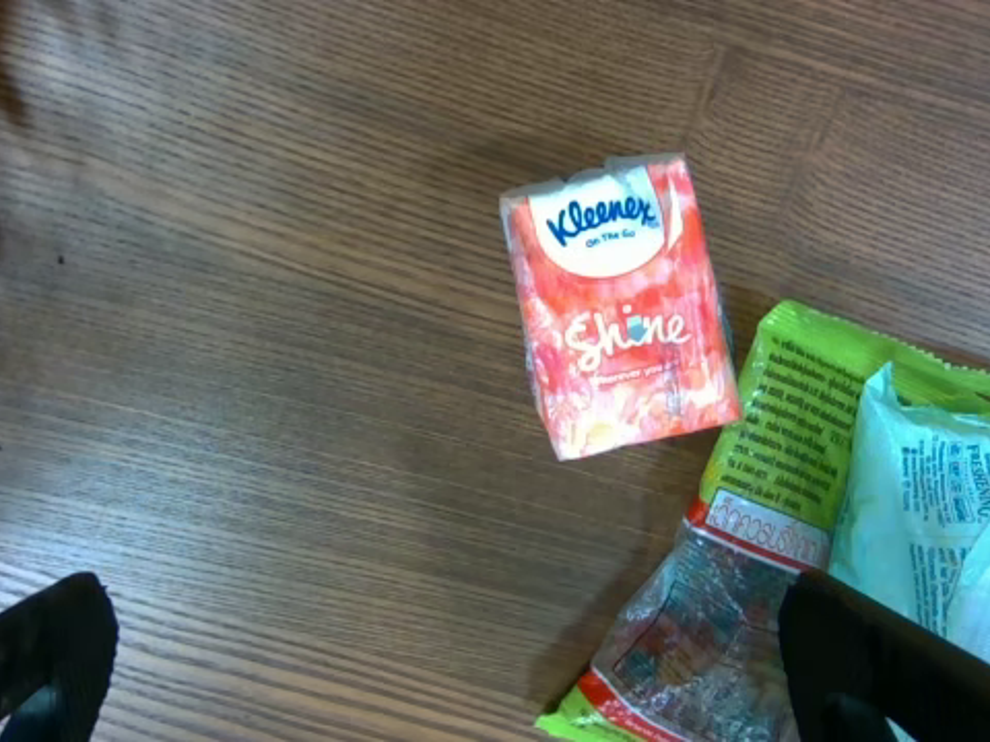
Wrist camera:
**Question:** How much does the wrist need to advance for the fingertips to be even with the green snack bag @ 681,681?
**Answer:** Approximately 7.8 cm.

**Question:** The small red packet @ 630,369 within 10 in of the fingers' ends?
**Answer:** yes

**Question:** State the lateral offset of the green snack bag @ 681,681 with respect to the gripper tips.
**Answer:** 7.5 cm to the right, roughly.

